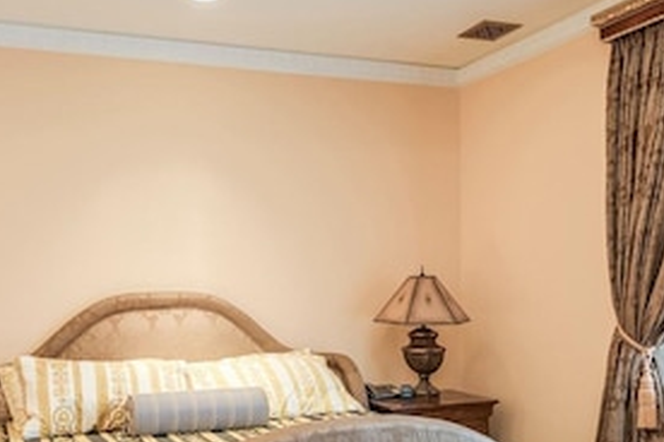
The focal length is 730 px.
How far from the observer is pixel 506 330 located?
13.2 ft

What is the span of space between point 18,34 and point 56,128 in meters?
0.47

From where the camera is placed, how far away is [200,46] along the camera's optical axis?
3.87 m

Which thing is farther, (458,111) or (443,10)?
(458,111)

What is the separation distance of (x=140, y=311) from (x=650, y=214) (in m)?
2.33

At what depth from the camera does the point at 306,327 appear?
158 inches

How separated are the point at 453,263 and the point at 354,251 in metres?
0.64

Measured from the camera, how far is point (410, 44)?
4030mm

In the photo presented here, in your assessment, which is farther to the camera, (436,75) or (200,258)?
(436,75)

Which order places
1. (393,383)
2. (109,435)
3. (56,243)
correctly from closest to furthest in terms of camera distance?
(109,435) < (56,243) < (393,383)

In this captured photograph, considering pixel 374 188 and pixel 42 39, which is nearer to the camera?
pixel 42 39

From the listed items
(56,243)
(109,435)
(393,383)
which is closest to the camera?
(109,435)

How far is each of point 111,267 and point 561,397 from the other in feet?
7.62

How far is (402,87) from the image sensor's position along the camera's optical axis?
441 centimetres

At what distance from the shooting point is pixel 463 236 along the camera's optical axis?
4439mm

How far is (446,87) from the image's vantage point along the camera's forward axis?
454 centimetres

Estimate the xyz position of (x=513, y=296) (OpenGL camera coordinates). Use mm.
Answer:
(952, -418, -4001)

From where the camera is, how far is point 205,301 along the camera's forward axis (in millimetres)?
3706

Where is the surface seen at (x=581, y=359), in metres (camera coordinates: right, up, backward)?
(1.16, -0.67, -3.55)

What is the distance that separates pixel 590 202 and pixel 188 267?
1.97 m

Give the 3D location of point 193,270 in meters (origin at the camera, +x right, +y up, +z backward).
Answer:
(-0.74, -0.26, -3.77)

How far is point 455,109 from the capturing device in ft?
14.9

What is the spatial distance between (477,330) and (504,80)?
1394 mm
